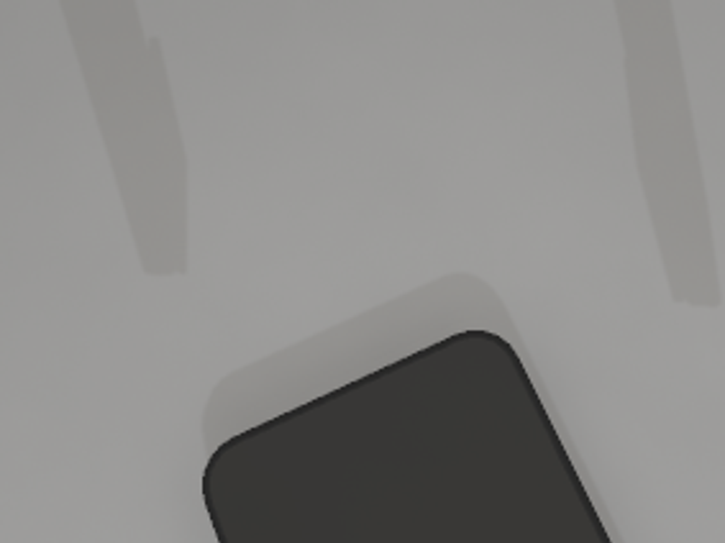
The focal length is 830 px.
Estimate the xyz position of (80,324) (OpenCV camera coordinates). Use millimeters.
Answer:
(-61, 11, 188)

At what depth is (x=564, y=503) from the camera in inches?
6.17

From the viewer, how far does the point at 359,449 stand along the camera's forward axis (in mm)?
164

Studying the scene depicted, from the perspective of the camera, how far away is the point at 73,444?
0.18 m

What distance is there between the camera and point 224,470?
0.545ft

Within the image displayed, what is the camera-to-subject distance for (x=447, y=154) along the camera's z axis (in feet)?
0.62

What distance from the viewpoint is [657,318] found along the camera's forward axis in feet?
0.57

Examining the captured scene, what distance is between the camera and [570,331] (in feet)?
0.57

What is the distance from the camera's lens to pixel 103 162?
19.8cm

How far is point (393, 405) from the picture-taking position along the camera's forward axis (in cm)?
16.6
